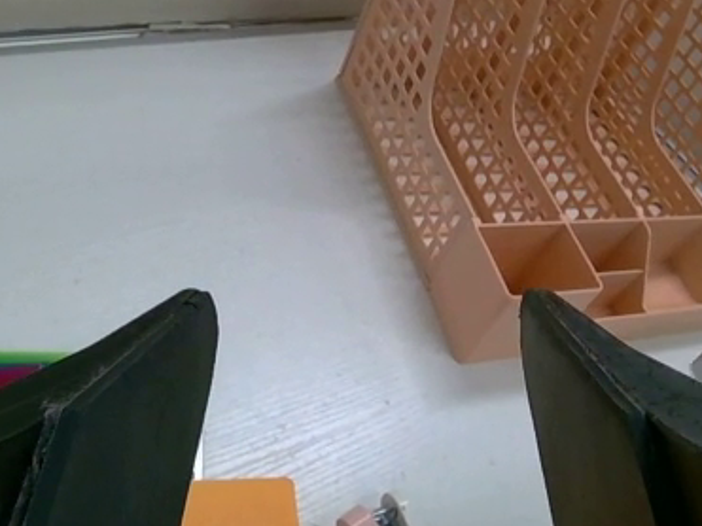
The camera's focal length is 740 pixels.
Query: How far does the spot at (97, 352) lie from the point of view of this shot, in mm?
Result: 108 mm
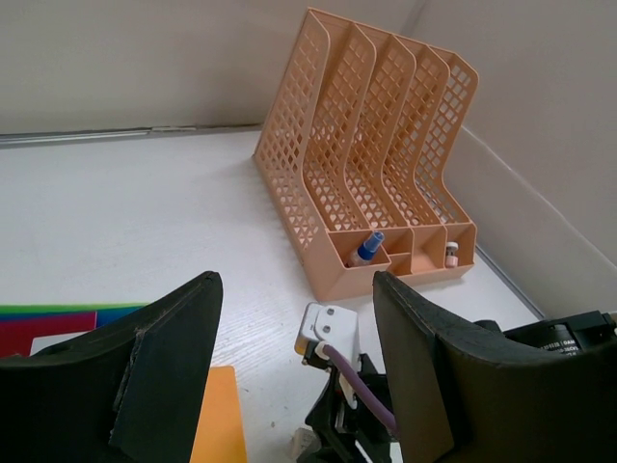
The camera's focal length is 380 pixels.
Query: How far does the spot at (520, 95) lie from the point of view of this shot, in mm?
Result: 734 mm
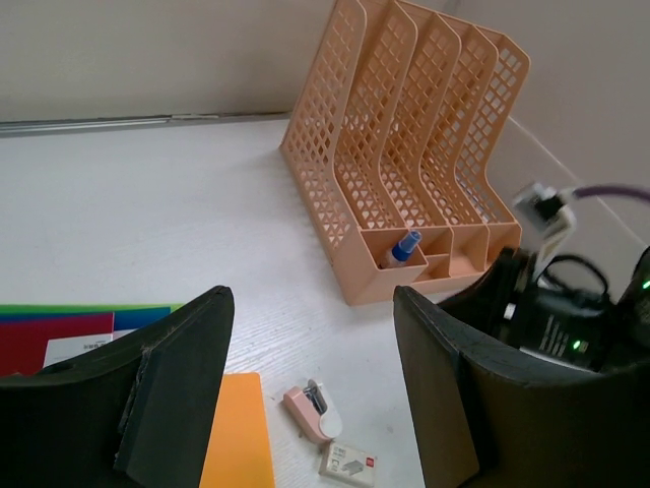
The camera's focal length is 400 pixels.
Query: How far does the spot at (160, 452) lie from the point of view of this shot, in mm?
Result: 86 mm
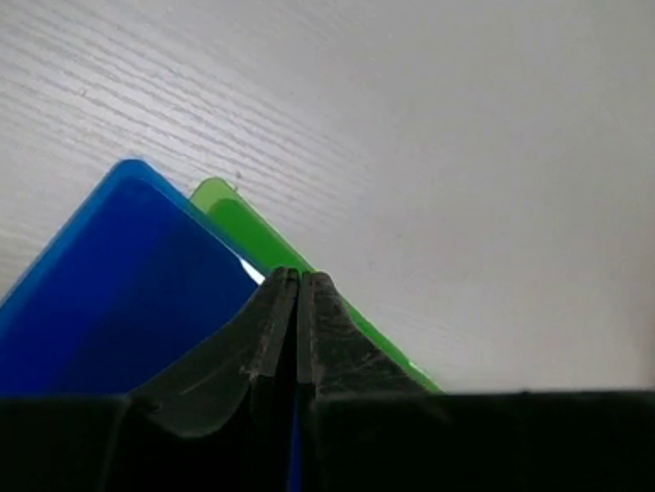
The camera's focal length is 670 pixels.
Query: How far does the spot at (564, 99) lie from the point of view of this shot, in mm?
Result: 366 mm
